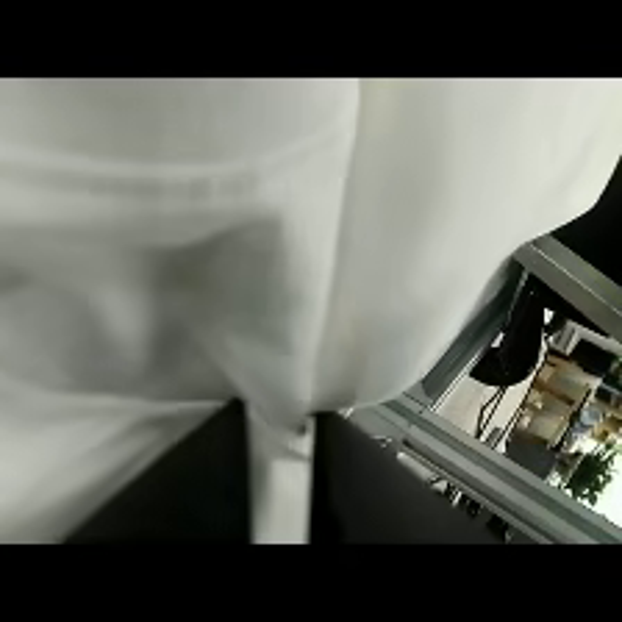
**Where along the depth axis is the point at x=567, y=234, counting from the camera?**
Depth: 48.1 centimetres.

